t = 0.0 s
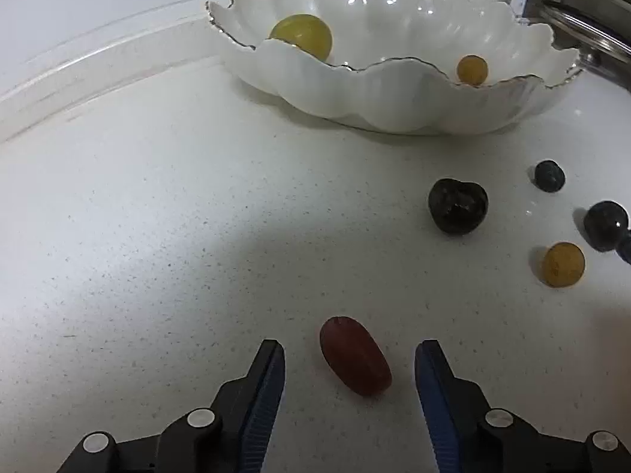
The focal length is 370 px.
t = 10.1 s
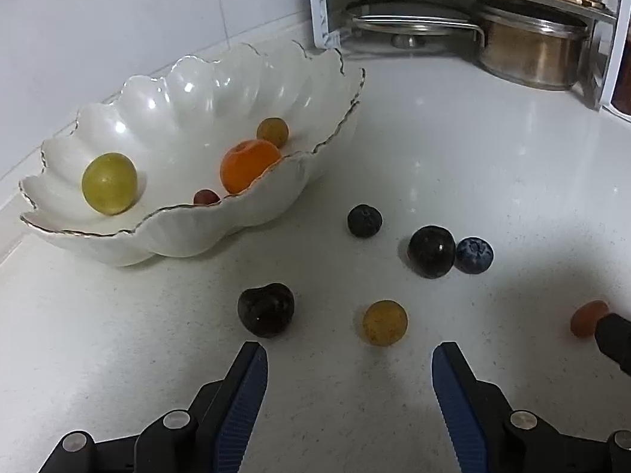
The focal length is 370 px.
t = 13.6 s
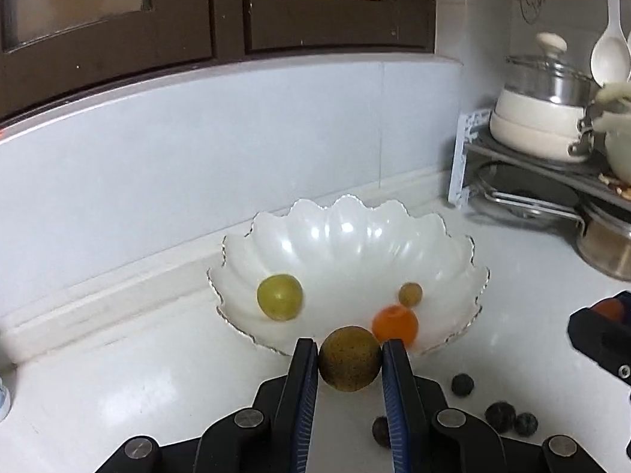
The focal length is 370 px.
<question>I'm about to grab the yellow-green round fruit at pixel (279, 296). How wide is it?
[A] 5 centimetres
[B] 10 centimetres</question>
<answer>A</answer>
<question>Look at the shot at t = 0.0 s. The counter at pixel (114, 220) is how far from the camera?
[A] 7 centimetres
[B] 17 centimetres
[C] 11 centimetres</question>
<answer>B</answer>
